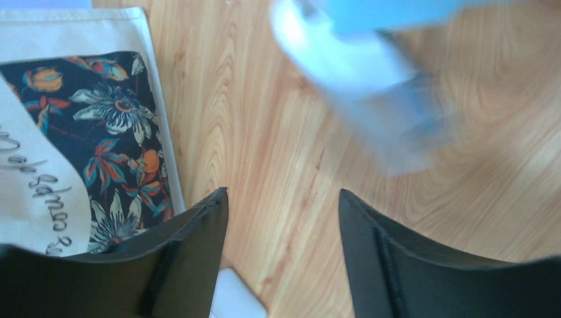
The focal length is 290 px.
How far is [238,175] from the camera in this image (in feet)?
0.998

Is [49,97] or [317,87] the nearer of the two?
[317,87]

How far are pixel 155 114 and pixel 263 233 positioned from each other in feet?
0.624

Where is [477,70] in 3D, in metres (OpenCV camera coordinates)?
(0.109, -0.052, 0.160)

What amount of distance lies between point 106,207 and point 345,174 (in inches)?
8.18

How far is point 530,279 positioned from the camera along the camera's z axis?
0.039 metres

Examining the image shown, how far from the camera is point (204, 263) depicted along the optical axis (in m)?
0.104

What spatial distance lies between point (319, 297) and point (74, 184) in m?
0.232

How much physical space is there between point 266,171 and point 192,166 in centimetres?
12.4

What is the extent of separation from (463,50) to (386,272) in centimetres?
14.4

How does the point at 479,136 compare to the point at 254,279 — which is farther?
the point at 254,279

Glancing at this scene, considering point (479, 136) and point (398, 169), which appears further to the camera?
point (398, 169)

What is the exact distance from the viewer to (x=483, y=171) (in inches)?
6.61

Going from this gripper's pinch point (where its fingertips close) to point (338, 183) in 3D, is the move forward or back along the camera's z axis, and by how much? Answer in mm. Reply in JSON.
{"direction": "forward", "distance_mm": 81}

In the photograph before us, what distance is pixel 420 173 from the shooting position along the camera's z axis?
19.0cm

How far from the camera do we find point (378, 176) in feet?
0.685

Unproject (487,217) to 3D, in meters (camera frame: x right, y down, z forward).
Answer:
(0.122, 0.034, 0.171)

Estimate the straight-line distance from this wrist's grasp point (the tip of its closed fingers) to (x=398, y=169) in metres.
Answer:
0.095

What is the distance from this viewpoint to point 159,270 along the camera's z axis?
0.219 ft

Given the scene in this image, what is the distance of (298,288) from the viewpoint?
0.930ft

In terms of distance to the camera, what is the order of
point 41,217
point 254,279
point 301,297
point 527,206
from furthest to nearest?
point 254,279, point 301,297, point 41,217, point 527,206

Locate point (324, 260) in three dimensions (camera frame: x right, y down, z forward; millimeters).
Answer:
(35, 88, 256)

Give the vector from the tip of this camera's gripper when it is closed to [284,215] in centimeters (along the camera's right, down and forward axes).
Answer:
(0.1, 3.4, 12.5)

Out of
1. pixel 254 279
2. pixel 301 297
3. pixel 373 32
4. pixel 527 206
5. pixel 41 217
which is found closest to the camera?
pixel 373 32

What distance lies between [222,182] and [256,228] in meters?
0.065

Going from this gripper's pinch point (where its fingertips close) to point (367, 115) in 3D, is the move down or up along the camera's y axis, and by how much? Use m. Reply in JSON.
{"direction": "up", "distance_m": 0.051}

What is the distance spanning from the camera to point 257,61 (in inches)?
10.13
